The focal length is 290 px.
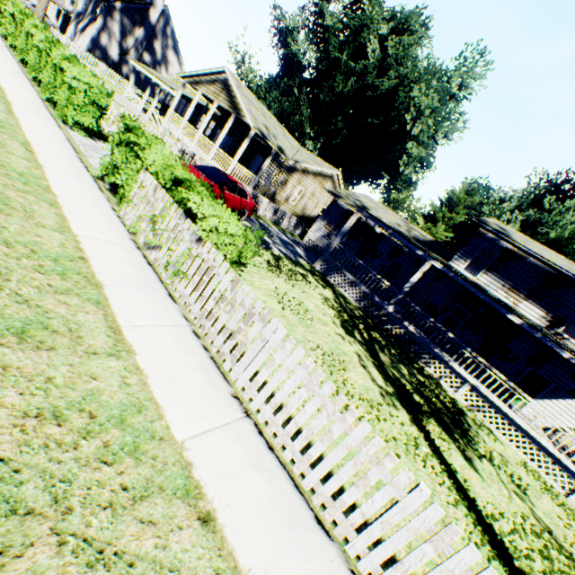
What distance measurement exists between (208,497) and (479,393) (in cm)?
1428

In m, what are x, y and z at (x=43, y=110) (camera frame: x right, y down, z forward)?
(-7.87, -5.73, 9.28)

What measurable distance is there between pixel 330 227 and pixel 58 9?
57.2m

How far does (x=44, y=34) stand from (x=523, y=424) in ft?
83.1

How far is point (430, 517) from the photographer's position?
285cm

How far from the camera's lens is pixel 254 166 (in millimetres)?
38656

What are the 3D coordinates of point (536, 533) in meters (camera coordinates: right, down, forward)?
(5.88, 5.80, 6.78)

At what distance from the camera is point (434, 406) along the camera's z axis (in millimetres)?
10102

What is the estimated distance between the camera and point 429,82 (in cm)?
3997

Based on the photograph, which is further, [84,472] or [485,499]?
[485,499]

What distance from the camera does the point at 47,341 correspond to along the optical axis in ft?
9.89

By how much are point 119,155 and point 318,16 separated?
5568 centimetres

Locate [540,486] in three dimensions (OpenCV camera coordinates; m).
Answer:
(9.05, 7.12, 10.29)

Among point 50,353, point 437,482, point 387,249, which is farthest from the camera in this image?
point 387,249

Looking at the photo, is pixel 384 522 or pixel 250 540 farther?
pixel 384 522

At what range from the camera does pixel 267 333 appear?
4121mm

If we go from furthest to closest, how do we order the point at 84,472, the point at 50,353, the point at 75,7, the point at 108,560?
the point at 75,7
the point at 50,353
the point at 84,472
the point at 108,560

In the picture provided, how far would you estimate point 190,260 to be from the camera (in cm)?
518

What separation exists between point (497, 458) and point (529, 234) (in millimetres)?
34165

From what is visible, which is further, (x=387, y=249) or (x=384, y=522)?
(x=387, y=249)

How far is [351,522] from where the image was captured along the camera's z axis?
127 inches

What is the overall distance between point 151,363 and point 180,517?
175cm

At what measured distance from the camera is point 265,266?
11.1 m
